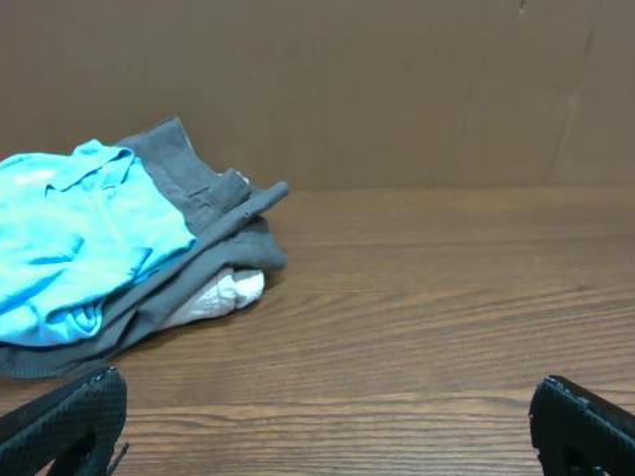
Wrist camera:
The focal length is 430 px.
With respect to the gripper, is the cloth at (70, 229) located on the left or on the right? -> Left, no doubt.
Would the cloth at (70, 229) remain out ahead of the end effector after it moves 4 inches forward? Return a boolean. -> True
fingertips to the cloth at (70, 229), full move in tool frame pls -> The gripper should go 8.0 inches left, 2.7 inches down and 9.1 inches forward.
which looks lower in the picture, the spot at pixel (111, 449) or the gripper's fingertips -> In the picture, the spot at pixel (111, 449) appears lower than the gripper's fingertips.
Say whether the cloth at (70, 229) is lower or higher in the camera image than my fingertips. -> In the camera image, the cloth at (70, 229) appears higher than the fingertips.
